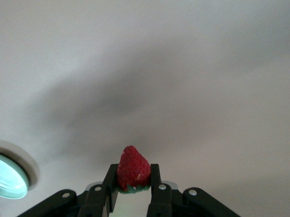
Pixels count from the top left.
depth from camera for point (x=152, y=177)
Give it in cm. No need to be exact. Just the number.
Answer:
13
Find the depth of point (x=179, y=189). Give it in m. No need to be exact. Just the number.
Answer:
0.46
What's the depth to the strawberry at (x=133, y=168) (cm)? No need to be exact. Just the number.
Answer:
14
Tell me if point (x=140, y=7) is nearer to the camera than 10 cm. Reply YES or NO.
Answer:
NO
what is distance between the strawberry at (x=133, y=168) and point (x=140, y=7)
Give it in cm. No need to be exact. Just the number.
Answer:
25
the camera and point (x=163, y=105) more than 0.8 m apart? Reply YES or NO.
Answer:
NO
